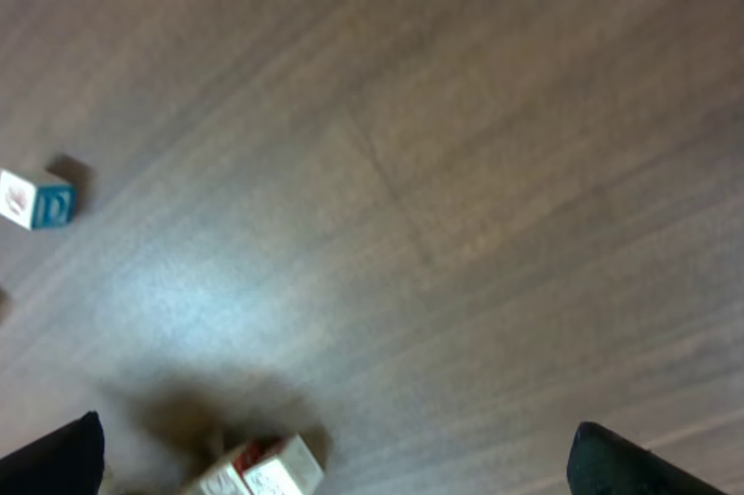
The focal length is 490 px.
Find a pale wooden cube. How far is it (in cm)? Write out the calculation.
Position in the image: (35, 194)
Edge pixels: (34, 229), (36, 173)
Span in pixels = sqrt((36 - 34)**2 + (229 - 173)**2) = 56 px
True span ~ 3.5 cm
Distance = focal length * true span / span in pixels = 490 * 3.5 / 56 = 30.6 cm
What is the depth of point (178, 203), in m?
0.301
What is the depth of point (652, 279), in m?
0.222
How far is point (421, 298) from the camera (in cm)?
26.0
